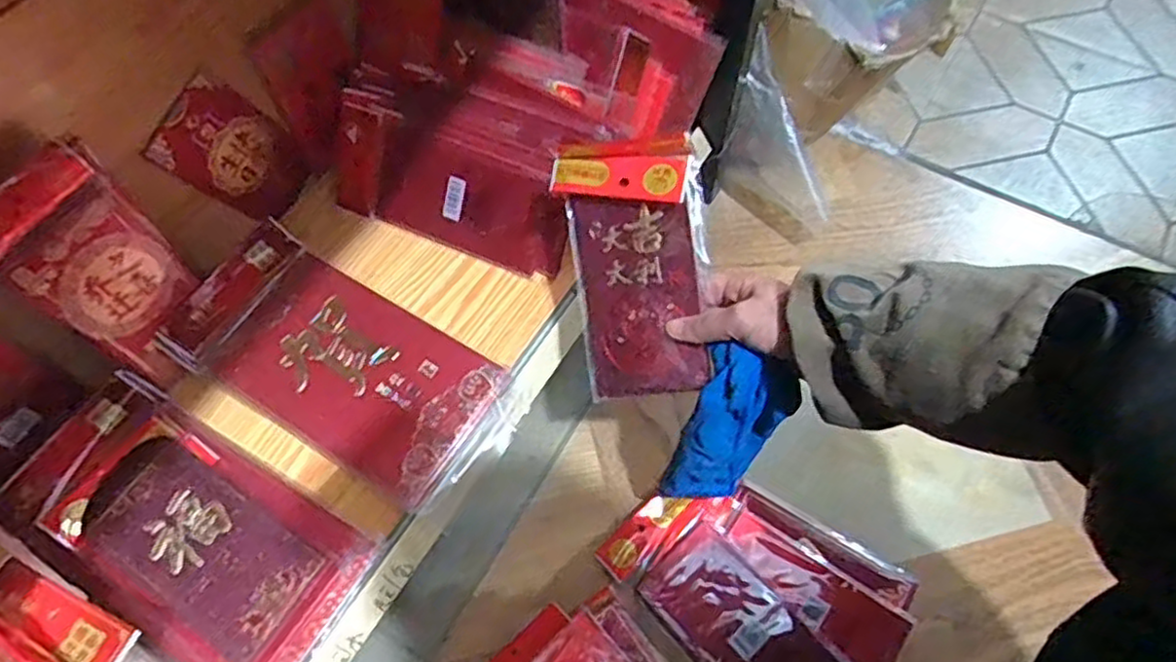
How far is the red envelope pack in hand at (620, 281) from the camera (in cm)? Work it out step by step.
Edges: (618, 140), (643, 395)
Actual span ≈ 19.1 cm
Apparent span = √((643 − 618)² + (395 − 140)²) = 256 px
Focal length ≈ 710 px
Distance = focal length × actual span / apparent span = 710 × 19.1 / 256 = 53.0 cm
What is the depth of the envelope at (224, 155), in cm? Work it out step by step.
Edges: (167, 109), (302, 187)
Actual span ≈ 13.8 cm
Apparent span = √((302 − 167)² + (187 − 109)²) = 156 px
Distance = focal length × actual span / apparent span = 710 × 13.8 / 156 = 62.8 cm
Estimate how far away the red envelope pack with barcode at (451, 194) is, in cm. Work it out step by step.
Edges: (338, 136), (566, 221)
Actual span ≈ 22.1 cm
Apparent span = √((566 − 338)² + (221 − 136)²) = 243 px
Distance = focal length × actual span / apparent span = 710 × 22.1 / 243 = 64.6 cm
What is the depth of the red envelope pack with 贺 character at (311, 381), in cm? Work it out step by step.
Edges: (206, 279), (463, 442)
Actual span ≈ 24.9 cm
Apparent span = √((463 − 206)² + (442 − 279)²) = 304 px
Distance = focal length × actual span / apparent span = 710 × 24.9 / 304 = 58.2 cm
